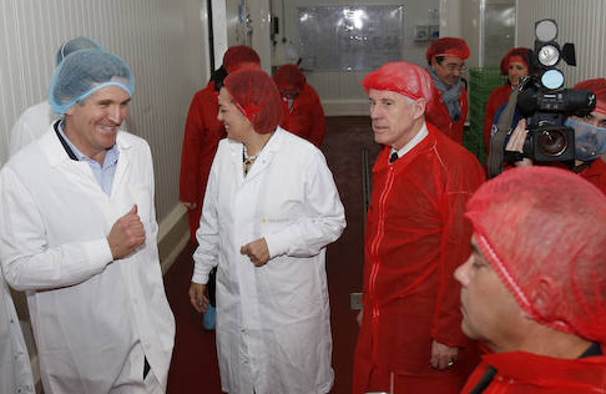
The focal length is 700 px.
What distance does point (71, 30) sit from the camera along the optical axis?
436cm

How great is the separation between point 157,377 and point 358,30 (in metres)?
12.5

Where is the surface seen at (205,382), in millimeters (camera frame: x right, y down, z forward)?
(-576, 1096, 4103)

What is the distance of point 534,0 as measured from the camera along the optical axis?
21.6 feet

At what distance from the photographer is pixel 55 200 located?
7.76 feet

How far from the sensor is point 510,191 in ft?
3.58

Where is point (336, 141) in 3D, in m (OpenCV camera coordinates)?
(0.57, -0.94, 11.91)

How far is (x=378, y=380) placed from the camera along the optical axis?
2752mm

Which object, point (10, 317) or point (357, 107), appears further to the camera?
point (357, 107)

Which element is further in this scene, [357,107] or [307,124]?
[357,107]

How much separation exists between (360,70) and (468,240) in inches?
481

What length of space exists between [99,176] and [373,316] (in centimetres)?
117

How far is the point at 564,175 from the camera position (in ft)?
3.66

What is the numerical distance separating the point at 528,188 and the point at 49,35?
353cm

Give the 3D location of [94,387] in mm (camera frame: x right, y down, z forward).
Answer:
(-726, 664, 2434)

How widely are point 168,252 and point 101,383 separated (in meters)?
3.86

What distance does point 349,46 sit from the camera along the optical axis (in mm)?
14317

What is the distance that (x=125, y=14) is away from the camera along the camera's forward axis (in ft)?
17.8

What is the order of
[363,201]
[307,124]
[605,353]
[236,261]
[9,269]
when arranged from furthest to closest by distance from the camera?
[363,201] → [307,124] → [236,261] → [9,269] → [605,353]

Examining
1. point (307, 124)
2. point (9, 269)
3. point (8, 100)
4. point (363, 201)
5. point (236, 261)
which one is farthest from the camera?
point (363, 201)

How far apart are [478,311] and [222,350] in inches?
73.0

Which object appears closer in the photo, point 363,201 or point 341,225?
point 341,225

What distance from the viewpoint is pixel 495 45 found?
8732 millimetres
